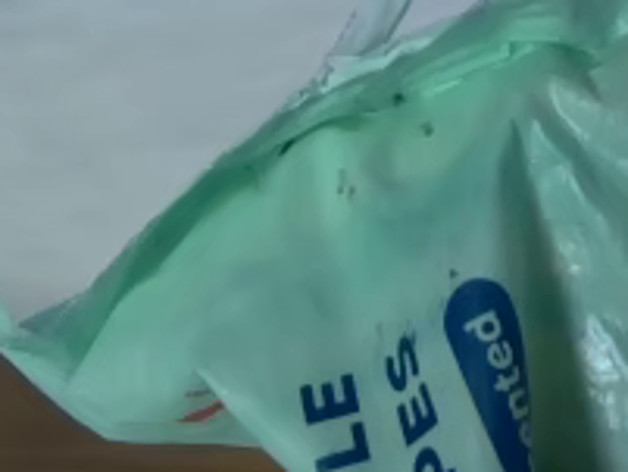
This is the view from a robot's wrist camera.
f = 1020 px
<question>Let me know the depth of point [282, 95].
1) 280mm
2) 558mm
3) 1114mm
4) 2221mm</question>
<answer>1</answer>
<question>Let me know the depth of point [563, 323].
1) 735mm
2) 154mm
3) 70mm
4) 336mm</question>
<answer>3</answer>
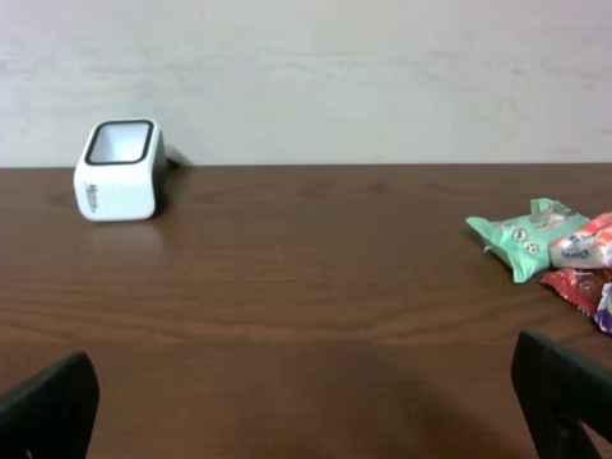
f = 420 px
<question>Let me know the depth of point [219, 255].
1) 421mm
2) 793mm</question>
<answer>1</answer>
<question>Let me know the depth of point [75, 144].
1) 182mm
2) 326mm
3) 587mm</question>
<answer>3</answer>
